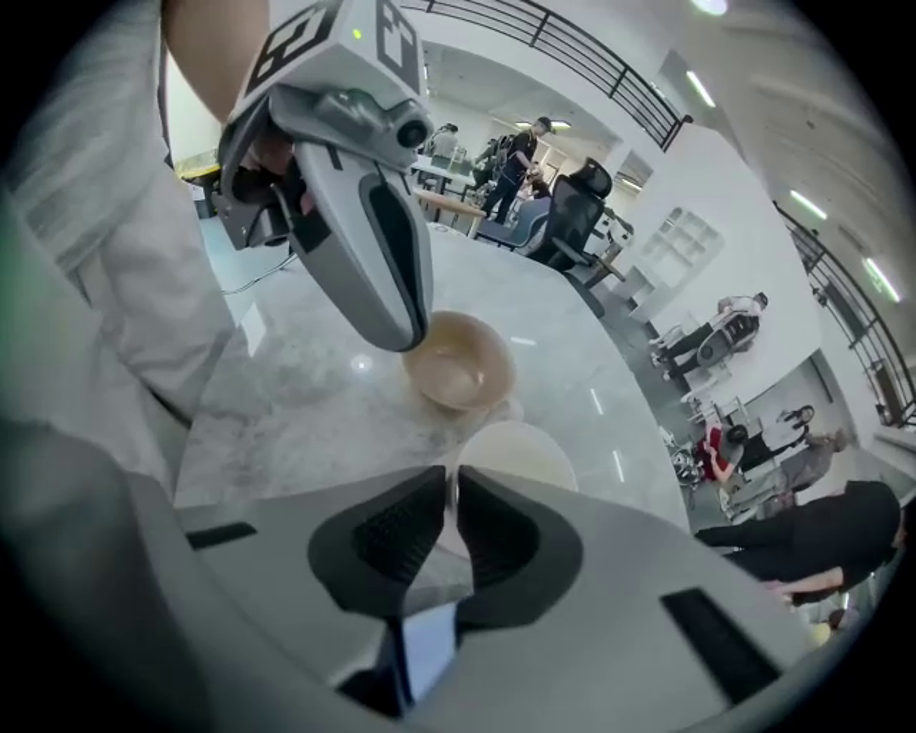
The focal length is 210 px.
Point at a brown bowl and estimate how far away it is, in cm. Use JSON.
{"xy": [463, 365], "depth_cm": 25.2}
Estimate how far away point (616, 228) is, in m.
2.87
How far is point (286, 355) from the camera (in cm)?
19.4
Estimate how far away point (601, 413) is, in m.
0.29
